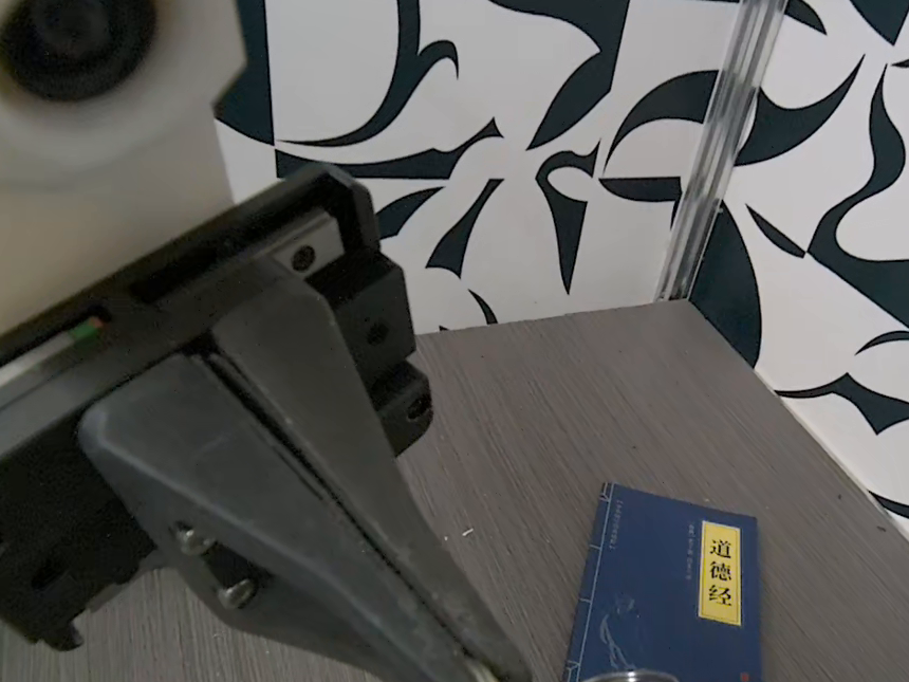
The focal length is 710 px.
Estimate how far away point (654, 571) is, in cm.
53.6
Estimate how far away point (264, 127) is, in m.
0.615
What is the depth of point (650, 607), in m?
0.513
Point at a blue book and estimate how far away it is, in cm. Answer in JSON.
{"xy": [673, 557], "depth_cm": 54.7}
